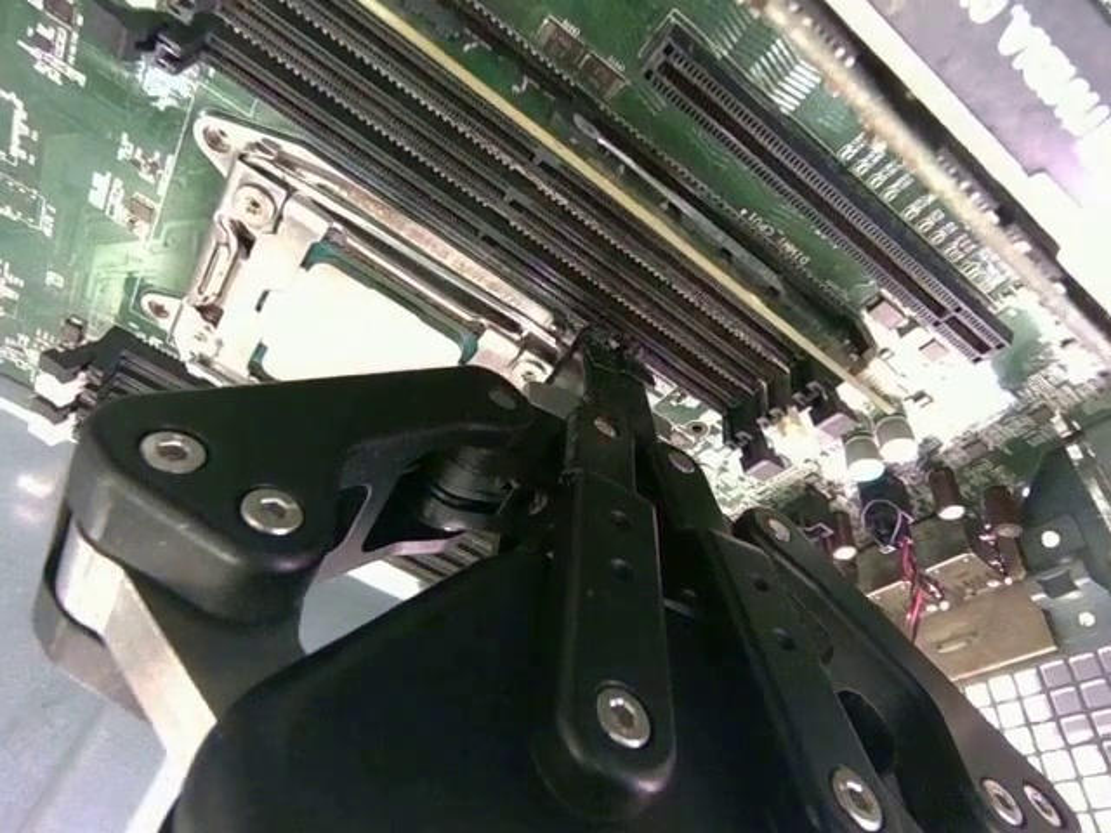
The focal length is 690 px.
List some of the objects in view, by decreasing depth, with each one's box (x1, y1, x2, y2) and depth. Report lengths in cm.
- green motherboard: [0, 0, 1111, 512]; 15.3 cm
- perforated metal panel: [963, 646, 1111, 833]; 15.2 cm

